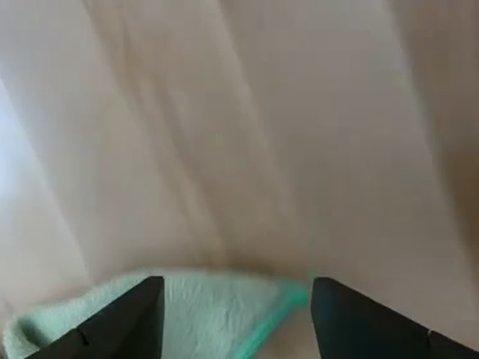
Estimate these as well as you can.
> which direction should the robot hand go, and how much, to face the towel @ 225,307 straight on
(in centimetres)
Move the gripper 0.4 centimeters left and 2.2 centimeters down.
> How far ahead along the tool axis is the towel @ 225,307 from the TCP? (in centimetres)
Approx. 3.2 centimeters.
